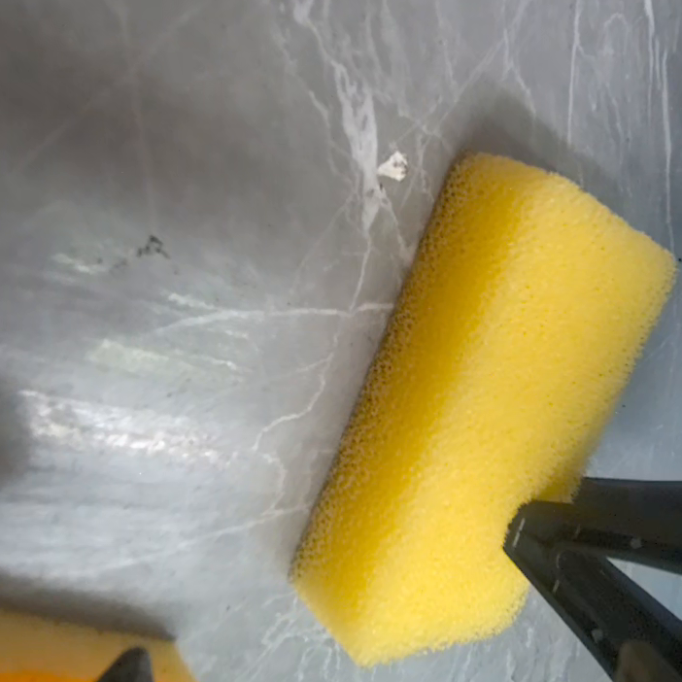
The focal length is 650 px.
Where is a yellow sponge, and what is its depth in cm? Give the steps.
Position in the image: (537, 289)
Edges: (384, 661), (577, 188)
Size in the image = √((577 − 384)² + (661 − 188)²) = 511 px
Actual size ≈ 11.4 cm
Depth = focal length × actual size ÷ size in the image = 650 × 11.4 ÷ 511 = 14.5 cm
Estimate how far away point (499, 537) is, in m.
0.17
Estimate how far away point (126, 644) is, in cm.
13.2
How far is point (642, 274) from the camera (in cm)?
16.7
